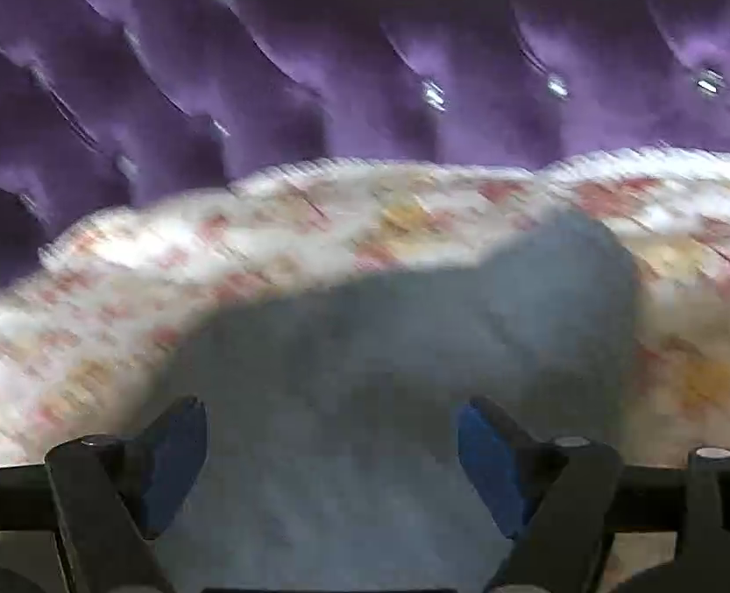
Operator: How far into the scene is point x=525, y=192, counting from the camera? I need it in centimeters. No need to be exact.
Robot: 37
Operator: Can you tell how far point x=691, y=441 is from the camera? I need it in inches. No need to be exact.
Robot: 8
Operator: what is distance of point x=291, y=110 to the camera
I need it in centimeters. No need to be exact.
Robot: 47
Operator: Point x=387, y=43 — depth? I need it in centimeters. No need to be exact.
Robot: 42
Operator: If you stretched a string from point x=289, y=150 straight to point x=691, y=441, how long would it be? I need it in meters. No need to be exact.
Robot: 0.37
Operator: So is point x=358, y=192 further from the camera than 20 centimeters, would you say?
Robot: yes
